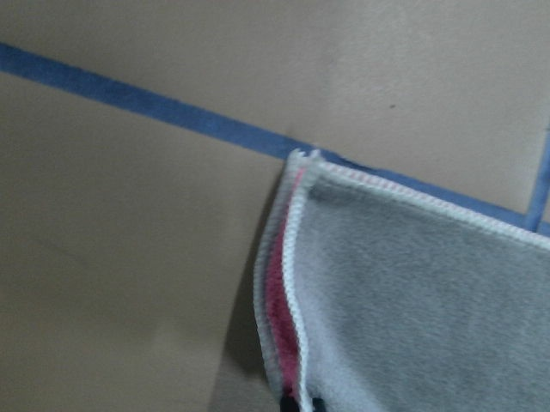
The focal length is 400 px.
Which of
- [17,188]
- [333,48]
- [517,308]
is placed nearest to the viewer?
[17,188]

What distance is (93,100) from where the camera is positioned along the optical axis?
0.518ft

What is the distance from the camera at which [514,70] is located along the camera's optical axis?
19.9 centimetres

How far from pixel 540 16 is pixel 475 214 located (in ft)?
0.35

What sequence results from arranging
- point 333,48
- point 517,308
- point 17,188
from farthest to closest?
point 517,308 → point 333,48 → point 17,188

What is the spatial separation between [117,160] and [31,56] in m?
0.05

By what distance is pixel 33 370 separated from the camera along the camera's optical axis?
0.16 metres

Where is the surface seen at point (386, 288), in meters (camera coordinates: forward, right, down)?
(0.184, 0.051, 0.037)

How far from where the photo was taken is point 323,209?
0.18 metres

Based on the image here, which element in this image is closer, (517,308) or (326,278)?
(326,278)

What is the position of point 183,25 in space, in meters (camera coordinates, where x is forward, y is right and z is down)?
(0.164, -0.038, -0.075)

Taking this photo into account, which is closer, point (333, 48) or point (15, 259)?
point (15, 259)

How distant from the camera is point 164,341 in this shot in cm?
16.8

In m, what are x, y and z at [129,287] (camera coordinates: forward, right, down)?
(0.164, -0.060, 0.033)

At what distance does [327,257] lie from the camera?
177 mm

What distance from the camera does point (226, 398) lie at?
174 millimetres

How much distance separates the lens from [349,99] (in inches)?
7.11

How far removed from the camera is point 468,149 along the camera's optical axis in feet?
0.64

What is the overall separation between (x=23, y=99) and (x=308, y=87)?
0.11 m

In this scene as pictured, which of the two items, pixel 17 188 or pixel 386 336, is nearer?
pixel 17 188

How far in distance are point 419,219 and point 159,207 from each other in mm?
117

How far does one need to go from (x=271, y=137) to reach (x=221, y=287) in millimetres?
68

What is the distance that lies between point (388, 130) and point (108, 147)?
0.402ft
